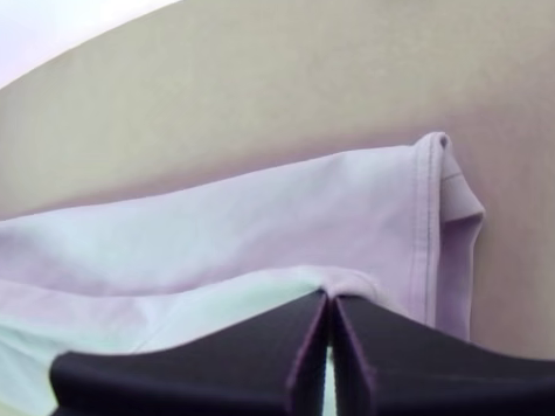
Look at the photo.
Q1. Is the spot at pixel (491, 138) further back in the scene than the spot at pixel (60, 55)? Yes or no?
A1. No.

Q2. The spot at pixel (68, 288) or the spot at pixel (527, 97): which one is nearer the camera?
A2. spot at pixel (527, 97)

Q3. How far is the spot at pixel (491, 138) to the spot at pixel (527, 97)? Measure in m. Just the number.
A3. 0.030

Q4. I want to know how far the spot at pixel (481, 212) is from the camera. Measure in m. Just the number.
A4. 0.172

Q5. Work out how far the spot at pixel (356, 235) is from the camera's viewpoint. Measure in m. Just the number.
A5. 0.178

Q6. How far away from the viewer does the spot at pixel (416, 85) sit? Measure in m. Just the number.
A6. 0.192

